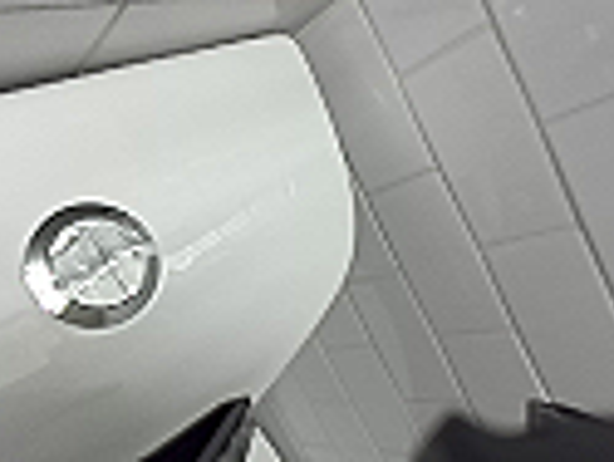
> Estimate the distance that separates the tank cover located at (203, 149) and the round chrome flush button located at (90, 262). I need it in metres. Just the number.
0.095
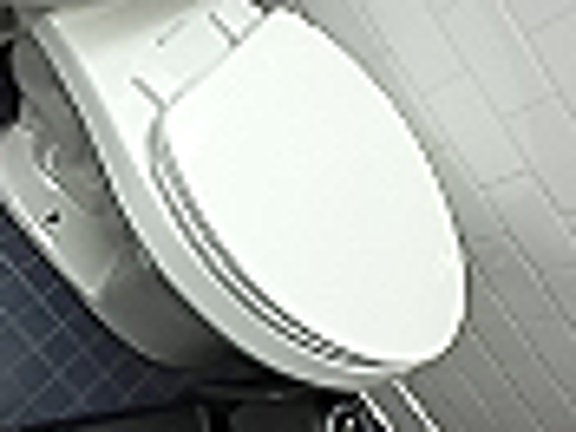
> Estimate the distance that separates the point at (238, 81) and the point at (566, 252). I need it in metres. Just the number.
0.497
